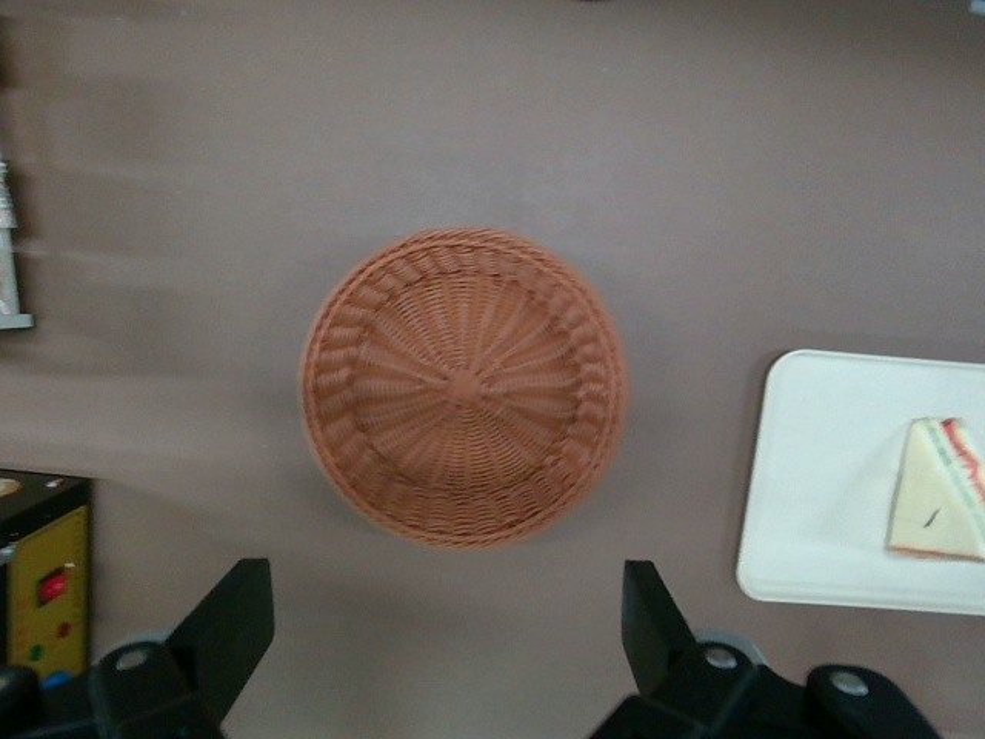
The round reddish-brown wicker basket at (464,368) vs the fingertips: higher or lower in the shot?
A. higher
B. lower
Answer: A
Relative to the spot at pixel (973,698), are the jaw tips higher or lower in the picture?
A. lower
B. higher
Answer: B
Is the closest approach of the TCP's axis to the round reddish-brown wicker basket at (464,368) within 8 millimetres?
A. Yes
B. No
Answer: B
